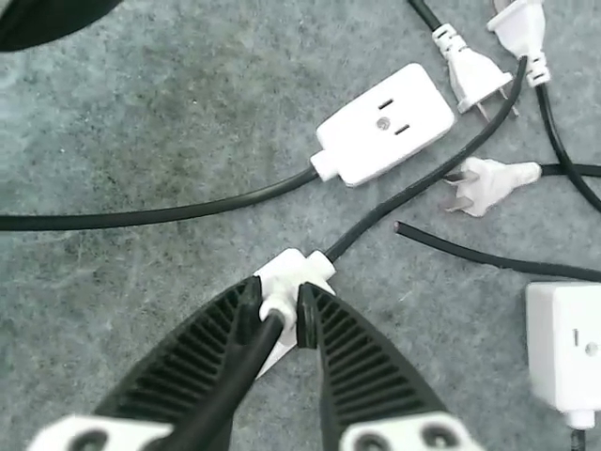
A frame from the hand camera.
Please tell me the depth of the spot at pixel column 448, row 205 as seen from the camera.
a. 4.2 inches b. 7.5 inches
b. 7.5 inches
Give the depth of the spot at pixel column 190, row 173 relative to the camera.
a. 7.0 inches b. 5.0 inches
a. 7.0 inches
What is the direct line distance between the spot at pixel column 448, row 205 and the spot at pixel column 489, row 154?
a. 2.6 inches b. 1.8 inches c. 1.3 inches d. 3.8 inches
c. 1.3 inches
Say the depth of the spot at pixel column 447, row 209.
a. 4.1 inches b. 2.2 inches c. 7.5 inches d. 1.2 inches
c. 7.5 inches
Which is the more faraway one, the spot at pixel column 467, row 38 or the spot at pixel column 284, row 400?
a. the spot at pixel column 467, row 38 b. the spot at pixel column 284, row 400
a. the spot at pixel column 467, row 38
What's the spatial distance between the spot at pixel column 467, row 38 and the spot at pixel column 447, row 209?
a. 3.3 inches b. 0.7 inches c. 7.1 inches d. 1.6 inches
a. 3.3 inches
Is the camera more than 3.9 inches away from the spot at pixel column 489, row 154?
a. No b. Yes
b. Yes
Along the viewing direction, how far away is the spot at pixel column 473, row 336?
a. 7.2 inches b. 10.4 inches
a. 7.2 inches
